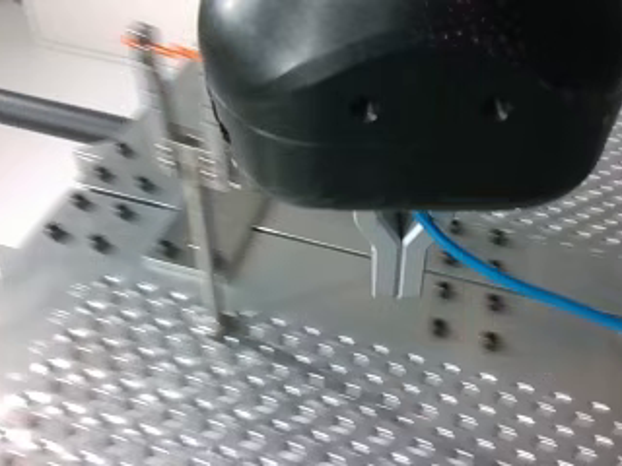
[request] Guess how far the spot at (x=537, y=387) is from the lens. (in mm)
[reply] 314mm
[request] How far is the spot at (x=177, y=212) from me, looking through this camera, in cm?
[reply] 39.5cm
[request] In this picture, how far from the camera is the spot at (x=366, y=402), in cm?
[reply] 30.4cm
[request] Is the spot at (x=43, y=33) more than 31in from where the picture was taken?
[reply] yes
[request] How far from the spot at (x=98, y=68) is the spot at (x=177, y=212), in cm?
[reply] 157.9cm
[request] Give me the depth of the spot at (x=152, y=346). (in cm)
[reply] 32.5cm
